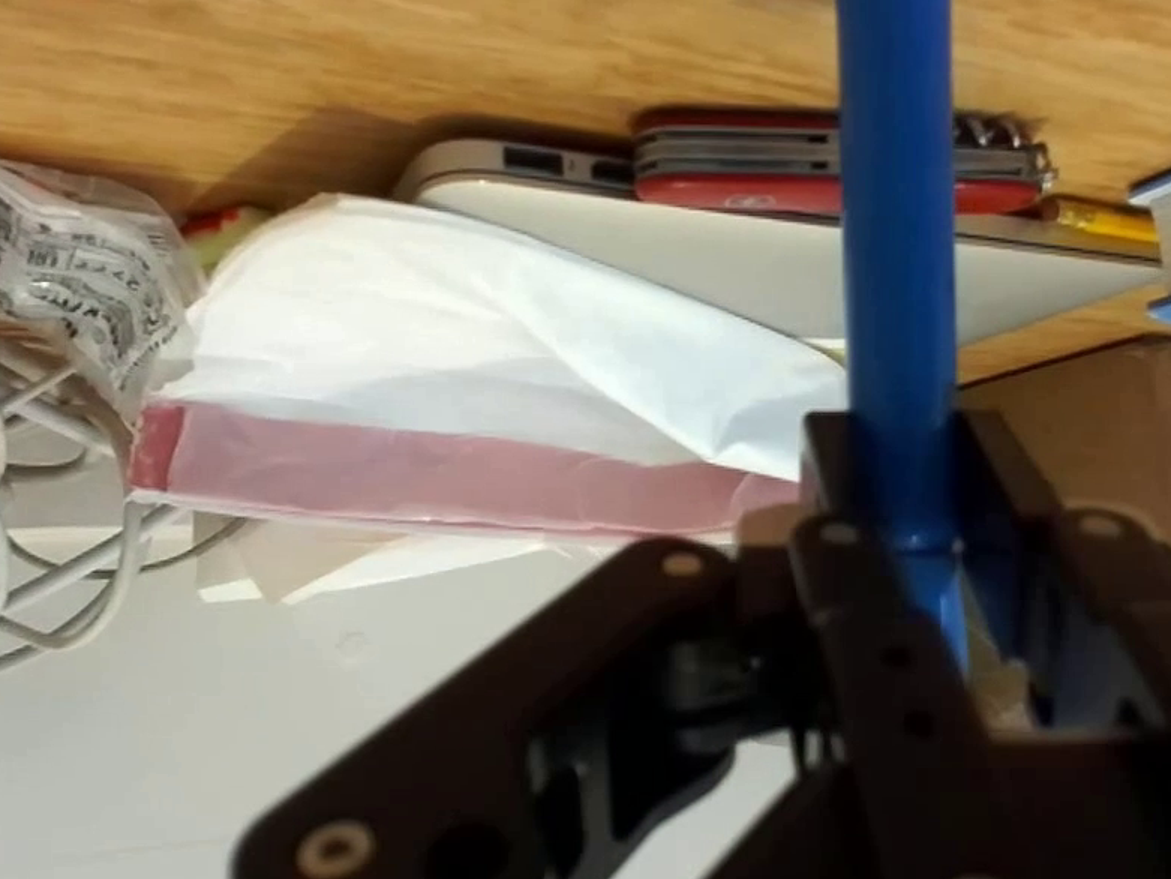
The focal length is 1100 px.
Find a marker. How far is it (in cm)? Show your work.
Location: (895, 185)
Endpoints: (846, 304), (955, 301)
Span in pixels = √((955 − 846)² + (304 − 301)²) = 109 px
Actual span ≈ 1.6 cm
Distance from the camera = focal length × actual span ÷ span in pixels = 1100 × 1.6 ÷ 109 = 16.1 cm
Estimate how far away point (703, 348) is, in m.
0.301
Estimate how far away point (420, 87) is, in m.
0.202
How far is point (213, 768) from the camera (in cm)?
41.3
